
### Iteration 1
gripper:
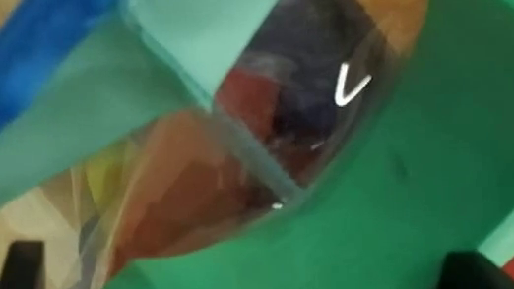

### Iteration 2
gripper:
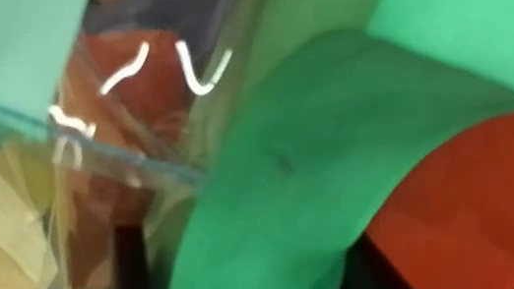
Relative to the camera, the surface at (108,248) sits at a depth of 0.158 m.
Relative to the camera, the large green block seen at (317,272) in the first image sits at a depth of 0.170 m.
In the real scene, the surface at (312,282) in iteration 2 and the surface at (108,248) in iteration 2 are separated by 0.045 m, point to point.
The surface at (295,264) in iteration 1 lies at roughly 0.171 m from the camera.
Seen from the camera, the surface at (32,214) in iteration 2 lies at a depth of 0.359 m.
